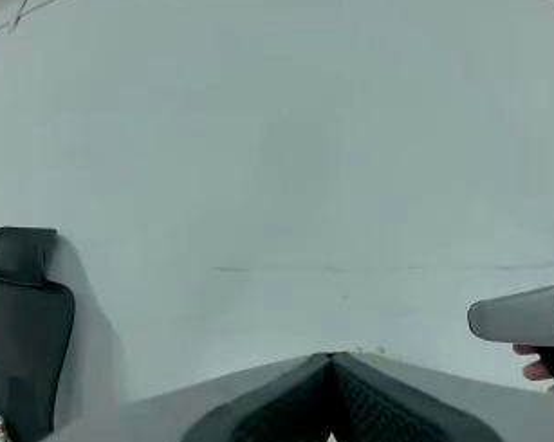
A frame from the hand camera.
From the lens, the surface at (125,53) is about 81 centimeters away.
The distance between the lens and the surface at (258,85) is 72 centimeters.
The surface at (311,323) has a depth from the camera of 64 centimeters.
The surface at (390,206) and the surface at (125,53) are 98 centimeters apart.
In camera coordinates, the surface at (269,338) has a depth of 65 centimeters.
In the real scene, the surface at (258,85) and the surface at (311,323) are separated by 65 centimeters, point to point.
